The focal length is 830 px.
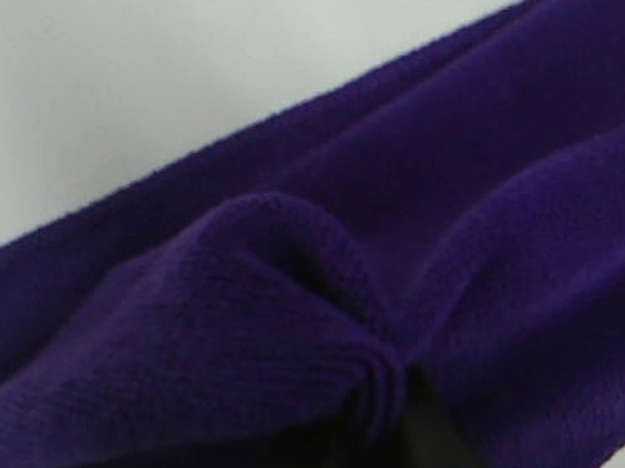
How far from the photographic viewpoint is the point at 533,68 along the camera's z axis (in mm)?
215

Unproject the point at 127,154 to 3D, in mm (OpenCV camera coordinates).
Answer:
(-45, -20, 206)

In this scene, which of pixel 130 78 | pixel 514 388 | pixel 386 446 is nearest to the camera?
pixel 386 446

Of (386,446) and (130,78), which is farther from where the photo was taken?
(130,78)

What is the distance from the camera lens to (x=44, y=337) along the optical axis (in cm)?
18.6

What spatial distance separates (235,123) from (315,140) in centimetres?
2.1

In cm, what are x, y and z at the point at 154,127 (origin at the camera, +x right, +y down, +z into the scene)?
(-3.9, -2.7, 20.9)

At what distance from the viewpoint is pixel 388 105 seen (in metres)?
0.209

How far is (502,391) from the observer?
178 mm

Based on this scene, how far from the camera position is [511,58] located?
215mm

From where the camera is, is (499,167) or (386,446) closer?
(386,446)

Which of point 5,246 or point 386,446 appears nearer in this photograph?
point 386,446

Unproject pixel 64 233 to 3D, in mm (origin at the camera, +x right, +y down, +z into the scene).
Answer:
(-57, 0, 196)

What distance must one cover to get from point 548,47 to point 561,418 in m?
0.098

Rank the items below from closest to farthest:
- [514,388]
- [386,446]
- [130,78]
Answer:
[386,446] → [514,388] → [130,78]

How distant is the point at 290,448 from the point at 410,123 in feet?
0.415

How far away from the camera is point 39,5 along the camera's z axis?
21.7 cm

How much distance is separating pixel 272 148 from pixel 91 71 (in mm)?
50

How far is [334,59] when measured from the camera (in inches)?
8.57

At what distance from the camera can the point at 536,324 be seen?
0.587 ft

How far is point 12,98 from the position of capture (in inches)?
8.22

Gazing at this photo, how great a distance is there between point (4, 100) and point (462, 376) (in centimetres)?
12.8

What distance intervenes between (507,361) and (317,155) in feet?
0.217
